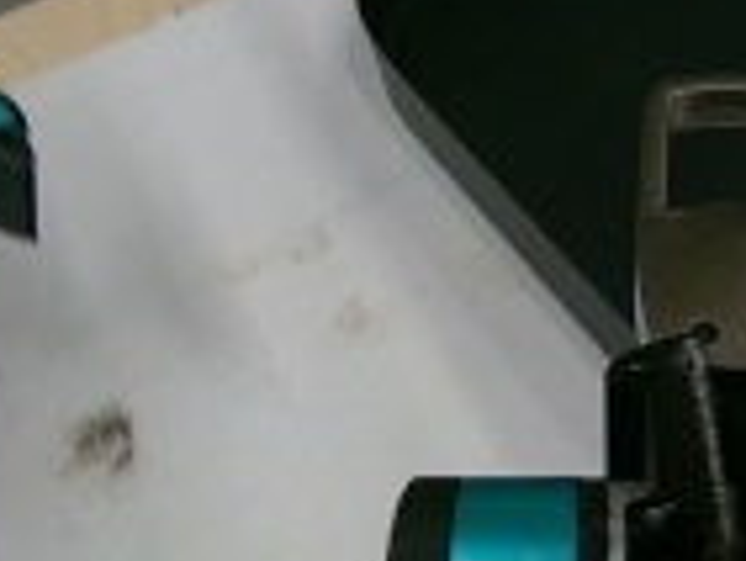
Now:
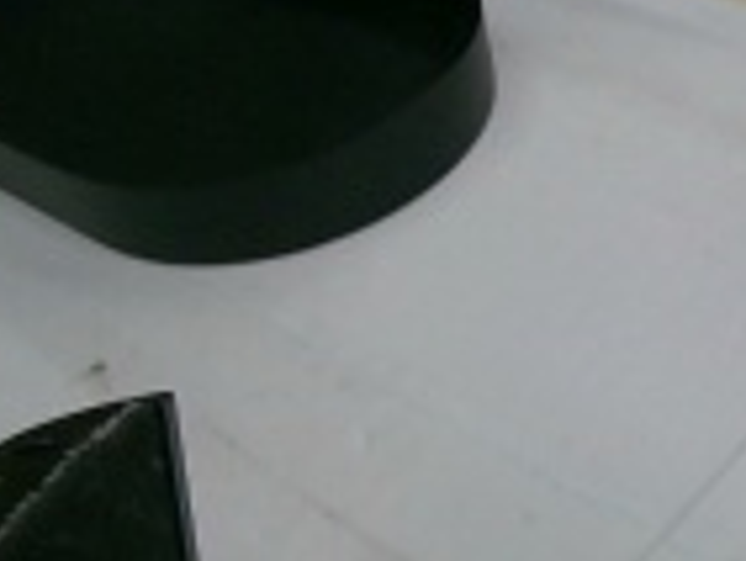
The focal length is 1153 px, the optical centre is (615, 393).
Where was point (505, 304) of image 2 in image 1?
out of view
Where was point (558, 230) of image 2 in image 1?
out of view
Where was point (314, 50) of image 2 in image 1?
out of view
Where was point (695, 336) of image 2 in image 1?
out of view
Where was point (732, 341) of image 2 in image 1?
out of view
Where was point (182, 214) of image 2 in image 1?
out of view
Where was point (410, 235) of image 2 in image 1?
out of view
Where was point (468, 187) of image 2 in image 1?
out of view
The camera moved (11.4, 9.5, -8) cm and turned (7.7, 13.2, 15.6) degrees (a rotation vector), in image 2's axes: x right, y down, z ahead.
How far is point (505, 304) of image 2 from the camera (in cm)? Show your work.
In image 1: out of view, so can't triangulate
Estimated depth ≈ 31.8 cm
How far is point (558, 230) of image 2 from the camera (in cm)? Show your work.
In image 1: out of view, so can't triangulate
Estimated depth ≈ 33.7 cm
